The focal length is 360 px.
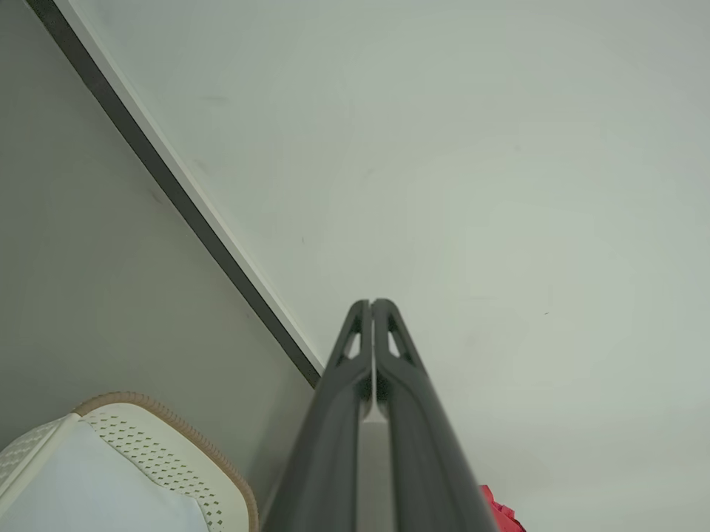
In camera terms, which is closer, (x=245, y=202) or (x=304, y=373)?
(x=245, y=202)

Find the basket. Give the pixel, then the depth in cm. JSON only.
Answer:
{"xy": [187, 457], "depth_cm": 44.4}

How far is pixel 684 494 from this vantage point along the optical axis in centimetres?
101.4

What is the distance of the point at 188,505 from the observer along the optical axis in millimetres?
473

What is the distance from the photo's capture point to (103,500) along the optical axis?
39.4 cm

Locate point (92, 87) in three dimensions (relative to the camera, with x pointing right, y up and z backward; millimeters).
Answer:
(-434, 296, -603)

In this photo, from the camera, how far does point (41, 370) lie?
43.0 centimetres

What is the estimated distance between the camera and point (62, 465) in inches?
14.54

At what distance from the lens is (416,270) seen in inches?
28.38

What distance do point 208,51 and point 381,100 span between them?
0.893 feet

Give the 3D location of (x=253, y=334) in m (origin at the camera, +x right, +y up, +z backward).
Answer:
(-0.226, -0.153, -0.808)

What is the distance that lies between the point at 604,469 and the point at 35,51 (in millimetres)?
1583

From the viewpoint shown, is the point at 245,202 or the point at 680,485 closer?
the point at 245,202

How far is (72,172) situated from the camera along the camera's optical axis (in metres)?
0.546

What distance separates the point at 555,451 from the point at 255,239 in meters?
0.987

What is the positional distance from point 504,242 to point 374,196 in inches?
10.05

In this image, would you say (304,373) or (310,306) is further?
(304,373)

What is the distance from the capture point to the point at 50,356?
44.3 cm
